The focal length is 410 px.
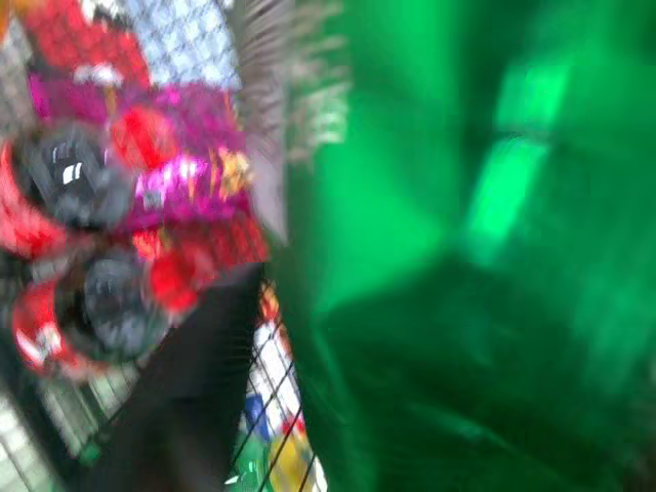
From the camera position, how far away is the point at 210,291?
3.32 inches

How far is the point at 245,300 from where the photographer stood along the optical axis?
0.279 feet

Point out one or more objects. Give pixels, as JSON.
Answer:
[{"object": "green bag", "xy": [462, 226]}]

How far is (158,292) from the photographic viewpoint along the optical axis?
0.192 meters
